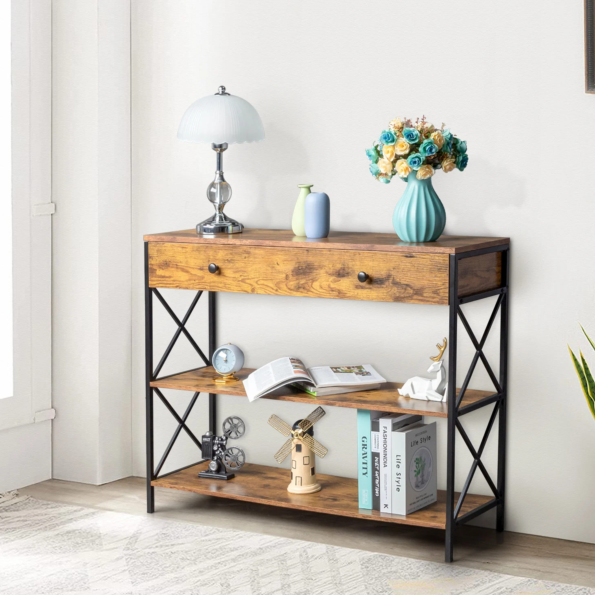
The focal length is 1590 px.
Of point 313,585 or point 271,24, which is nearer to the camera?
point 313,585

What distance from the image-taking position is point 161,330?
6.19 m

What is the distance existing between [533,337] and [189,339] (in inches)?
54.7

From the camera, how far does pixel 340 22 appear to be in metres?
5.47

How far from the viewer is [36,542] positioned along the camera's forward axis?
16.7 ft

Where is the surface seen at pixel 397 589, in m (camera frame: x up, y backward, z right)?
(-0.82, -4.46, 0.28)

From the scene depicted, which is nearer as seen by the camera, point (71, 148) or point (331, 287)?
point (331, 287)

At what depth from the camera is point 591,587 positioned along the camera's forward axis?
4484mm

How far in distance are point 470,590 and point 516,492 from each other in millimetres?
871

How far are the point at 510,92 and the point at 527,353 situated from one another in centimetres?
85

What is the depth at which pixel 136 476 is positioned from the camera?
6318mm

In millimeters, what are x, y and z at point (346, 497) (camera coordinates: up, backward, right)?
(-667, -5276, 163)

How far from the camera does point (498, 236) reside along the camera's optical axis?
518 cm

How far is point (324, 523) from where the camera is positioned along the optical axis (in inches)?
213

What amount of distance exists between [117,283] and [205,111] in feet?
3.54

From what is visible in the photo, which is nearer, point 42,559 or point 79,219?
point 42,559

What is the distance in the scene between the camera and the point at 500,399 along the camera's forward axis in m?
5.14

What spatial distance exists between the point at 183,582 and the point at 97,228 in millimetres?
1844

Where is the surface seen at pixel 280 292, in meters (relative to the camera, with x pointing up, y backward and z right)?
(0.02, -5.09, -0.05)

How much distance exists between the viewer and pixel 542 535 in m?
5.20

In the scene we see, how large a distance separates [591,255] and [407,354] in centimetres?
81
